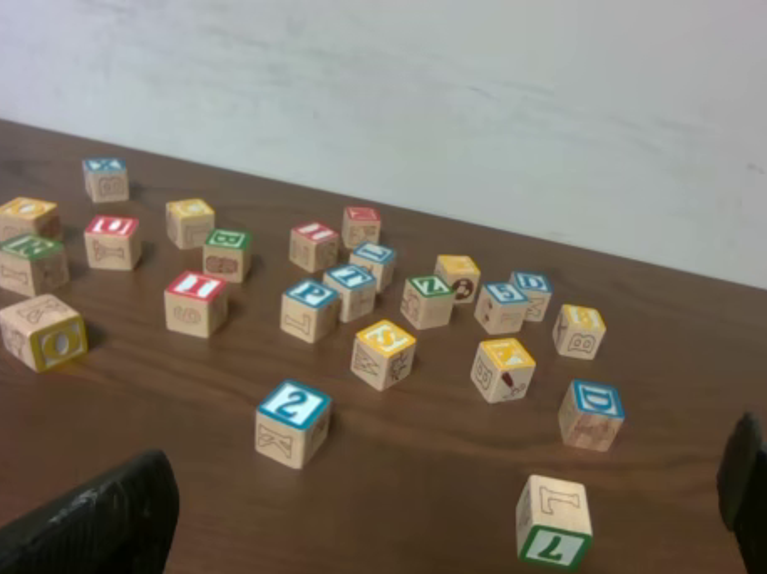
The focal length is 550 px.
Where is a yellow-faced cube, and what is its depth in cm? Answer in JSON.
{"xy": [386, 345], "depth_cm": 34.9}
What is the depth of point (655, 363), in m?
0.456
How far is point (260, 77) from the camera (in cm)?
55.4
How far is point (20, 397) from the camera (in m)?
0.295
